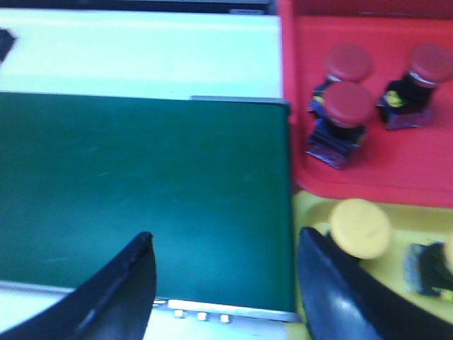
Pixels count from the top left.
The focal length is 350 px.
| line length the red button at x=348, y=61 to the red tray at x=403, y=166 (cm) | 11.3 |
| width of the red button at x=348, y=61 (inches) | 1.4 |
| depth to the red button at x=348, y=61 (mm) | 280 |
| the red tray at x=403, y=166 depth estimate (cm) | 32.0 |
